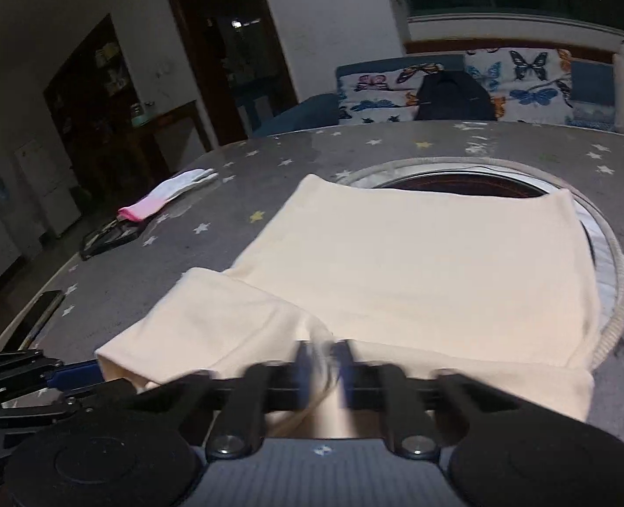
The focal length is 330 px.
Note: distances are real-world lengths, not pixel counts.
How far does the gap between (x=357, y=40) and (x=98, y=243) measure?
1.826 metres

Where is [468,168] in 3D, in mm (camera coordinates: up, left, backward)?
(98, -175, -330)

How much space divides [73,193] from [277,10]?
3.666 metres

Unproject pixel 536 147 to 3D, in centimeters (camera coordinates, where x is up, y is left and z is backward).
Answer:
(14.4, -29.1, -33.7)

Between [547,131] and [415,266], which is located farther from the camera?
[547,131]

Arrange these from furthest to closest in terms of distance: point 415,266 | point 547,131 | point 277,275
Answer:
point 547,131 → point 277,275 → point 415,266

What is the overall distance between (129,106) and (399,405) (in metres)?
3.614

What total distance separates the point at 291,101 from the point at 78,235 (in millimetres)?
2885

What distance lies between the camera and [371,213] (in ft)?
0.943

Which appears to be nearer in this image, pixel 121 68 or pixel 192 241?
pixel 192 241

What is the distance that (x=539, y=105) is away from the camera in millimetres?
1170

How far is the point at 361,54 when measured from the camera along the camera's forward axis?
168.3 centimetres

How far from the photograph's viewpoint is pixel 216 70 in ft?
7.528

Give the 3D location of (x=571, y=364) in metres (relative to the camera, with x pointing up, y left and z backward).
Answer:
(-0.052, -0.125, -0.113)

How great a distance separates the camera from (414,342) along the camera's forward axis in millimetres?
170

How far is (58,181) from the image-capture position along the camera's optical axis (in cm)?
334.1

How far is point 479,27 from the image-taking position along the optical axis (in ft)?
4.740

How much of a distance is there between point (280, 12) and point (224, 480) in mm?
2260

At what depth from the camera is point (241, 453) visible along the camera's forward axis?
0.173 ft

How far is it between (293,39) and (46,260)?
3547 millimetres

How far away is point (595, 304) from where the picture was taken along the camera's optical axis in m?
0.139

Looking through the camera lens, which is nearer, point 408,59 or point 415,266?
point 415,266

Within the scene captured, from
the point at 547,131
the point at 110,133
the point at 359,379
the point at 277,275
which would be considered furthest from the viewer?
the point at 110,133
